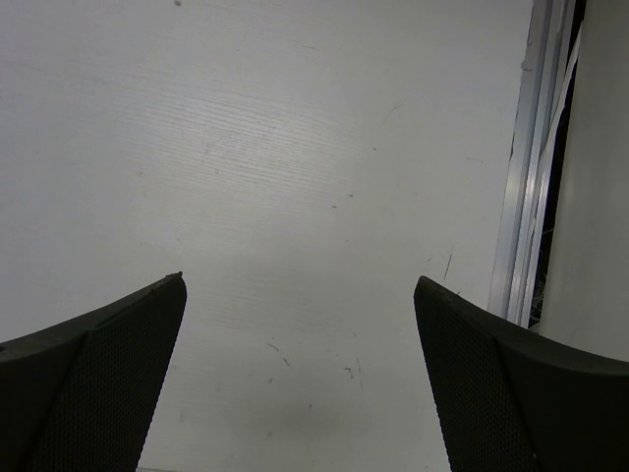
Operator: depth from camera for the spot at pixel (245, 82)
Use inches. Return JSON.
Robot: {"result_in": 15.8}
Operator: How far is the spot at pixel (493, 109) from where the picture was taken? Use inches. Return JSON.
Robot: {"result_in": 17.0}
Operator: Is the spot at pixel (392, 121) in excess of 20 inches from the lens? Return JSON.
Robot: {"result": false}
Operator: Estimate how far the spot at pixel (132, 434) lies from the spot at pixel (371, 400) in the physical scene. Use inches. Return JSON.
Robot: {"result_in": 13.8}
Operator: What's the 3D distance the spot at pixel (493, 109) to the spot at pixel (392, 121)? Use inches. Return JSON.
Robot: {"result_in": 4.7}
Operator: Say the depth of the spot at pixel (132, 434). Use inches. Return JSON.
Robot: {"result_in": 4.2}
